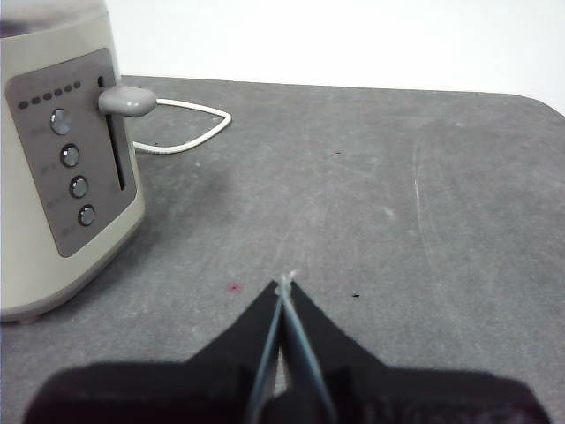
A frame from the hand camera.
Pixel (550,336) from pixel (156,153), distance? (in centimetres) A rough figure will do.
Estimated: 41 centimetres.
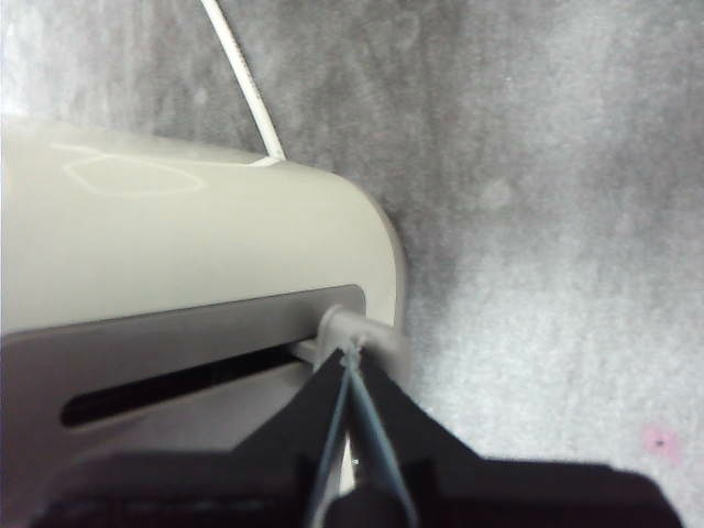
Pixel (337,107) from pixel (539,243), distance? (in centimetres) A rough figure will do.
Estimated: 10 centimetres.
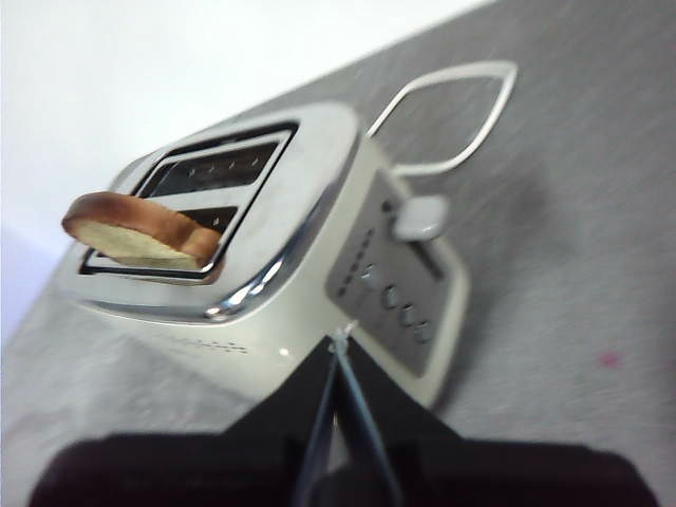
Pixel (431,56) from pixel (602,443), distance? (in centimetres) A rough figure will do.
Estimated: 50 centimetres.
